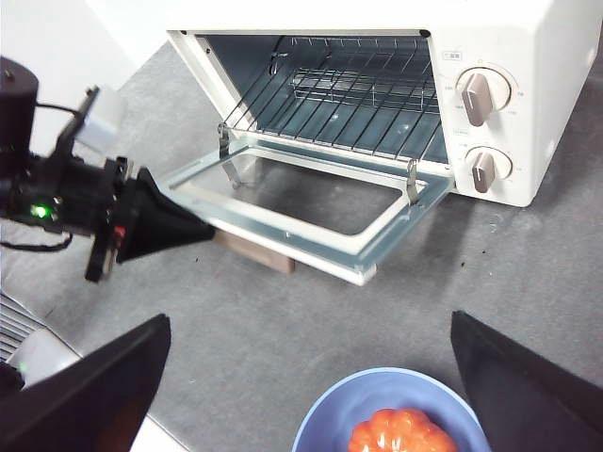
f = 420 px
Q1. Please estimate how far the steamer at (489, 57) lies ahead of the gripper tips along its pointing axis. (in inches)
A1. 7.2

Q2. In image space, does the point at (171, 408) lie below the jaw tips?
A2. Yes.

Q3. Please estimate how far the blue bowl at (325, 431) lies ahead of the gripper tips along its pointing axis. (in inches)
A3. 5.2

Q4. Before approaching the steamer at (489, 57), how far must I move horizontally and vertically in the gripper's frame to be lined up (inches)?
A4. 4.4 right and 2.9 up

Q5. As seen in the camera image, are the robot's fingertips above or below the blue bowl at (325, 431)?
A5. Above.

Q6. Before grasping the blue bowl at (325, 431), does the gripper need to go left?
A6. No.

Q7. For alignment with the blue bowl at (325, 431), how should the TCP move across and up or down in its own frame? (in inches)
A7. 0.4 right and 7.1 down

